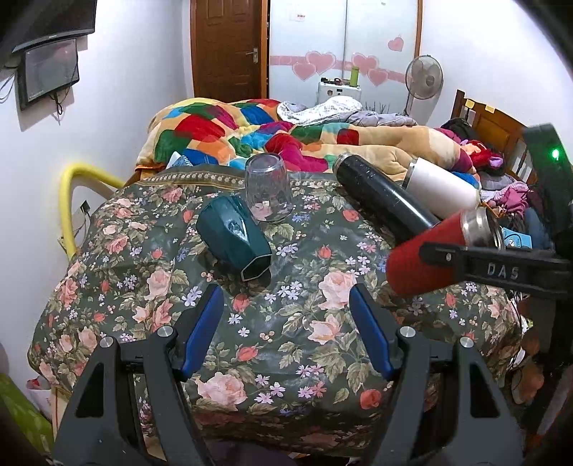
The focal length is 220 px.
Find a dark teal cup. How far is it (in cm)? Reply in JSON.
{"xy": [233, 238], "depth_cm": 22.2}
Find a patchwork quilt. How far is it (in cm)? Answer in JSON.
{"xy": [210, 130], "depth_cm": 61.8}
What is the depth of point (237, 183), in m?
0.501
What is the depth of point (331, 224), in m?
0.309
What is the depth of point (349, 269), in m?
0.257
